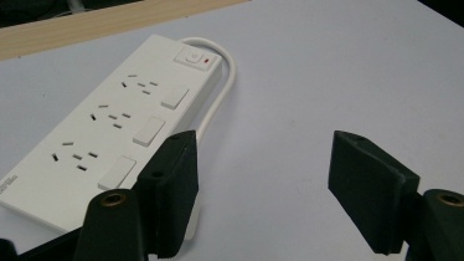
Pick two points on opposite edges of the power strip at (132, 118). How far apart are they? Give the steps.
Actual span ≈ 21.1 cm
Edge pixels: (31, 217), (204, 49)
Apparent span = sqrt((204 - 31)^2 + (217 - 49)^2) = 241 px
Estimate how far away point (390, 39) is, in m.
0.389
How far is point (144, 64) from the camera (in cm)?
27.0
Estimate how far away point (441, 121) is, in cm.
30.5
